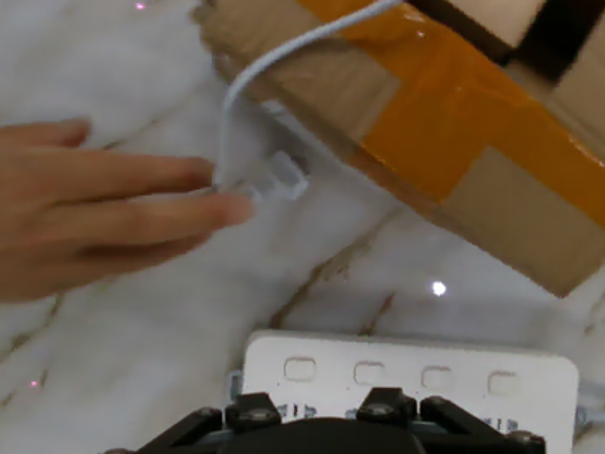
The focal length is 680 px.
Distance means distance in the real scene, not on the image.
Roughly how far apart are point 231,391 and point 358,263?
0.368 feet

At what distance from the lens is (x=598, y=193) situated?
290 mm

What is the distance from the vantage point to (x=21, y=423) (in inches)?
16.40

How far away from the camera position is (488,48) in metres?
0.326

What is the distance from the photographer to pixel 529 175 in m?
0.291

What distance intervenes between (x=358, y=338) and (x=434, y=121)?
174mm

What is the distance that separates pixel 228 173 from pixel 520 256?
196 mm

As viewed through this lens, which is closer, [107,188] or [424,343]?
[107,188]

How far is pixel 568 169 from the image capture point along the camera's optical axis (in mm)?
289

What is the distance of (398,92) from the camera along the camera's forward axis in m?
0.290

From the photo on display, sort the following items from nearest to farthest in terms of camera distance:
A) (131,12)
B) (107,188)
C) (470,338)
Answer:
(107,188) → (131,12) → (470,338)

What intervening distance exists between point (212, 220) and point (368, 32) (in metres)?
0.105

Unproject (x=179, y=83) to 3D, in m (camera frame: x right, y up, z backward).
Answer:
(-0.076, 0.088, -0.420)

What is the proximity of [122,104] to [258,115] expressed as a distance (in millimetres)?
83

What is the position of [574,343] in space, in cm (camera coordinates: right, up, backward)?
(18.2, -7.8, -45.1)

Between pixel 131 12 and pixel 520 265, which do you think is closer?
pixel 520 265

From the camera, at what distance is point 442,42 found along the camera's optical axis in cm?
28.5

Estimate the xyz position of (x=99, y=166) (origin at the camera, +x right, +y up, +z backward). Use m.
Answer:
(-0.083, 0.025, -0.283)

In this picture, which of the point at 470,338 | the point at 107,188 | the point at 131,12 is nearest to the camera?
the point at 107,188

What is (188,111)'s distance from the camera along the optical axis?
0.421 m

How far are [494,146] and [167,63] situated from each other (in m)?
0.220

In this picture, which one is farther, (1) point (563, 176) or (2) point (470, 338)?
(2) point (470, 338)

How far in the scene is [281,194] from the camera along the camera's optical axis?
1.374ft
